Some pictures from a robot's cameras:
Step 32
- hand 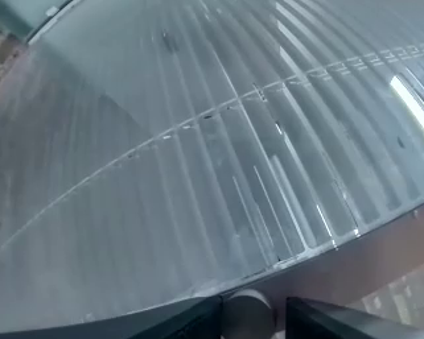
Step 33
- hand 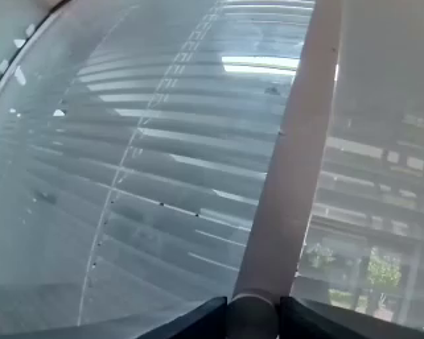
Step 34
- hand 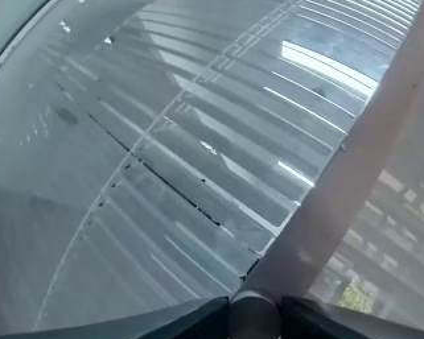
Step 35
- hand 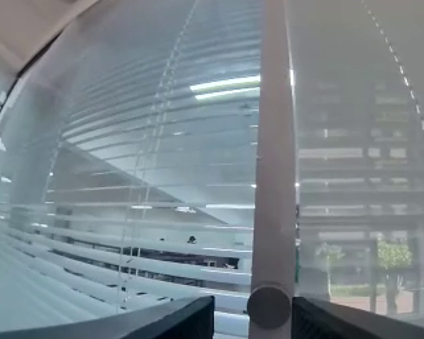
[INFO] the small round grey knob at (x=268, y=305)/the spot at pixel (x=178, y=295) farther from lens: the spot at pixel (x=178, y=295)
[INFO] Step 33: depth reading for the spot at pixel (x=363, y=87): 161 mm
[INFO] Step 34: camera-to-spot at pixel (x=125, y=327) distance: 64 mm
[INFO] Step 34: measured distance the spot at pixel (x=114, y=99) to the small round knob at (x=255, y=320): 284 mm
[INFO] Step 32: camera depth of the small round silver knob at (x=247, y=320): 89 mm
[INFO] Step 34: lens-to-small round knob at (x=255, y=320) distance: 93 mm
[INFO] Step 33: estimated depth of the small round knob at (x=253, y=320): 87 mm
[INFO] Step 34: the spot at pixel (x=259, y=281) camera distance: 102 mm
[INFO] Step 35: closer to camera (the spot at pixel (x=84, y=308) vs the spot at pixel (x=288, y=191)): the spot at pixel (x=288, y=191)
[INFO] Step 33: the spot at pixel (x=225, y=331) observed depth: 89 mm
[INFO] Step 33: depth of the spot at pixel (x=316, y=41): 153 mm
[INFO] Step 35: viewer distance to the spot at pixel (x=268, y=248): 126 mm
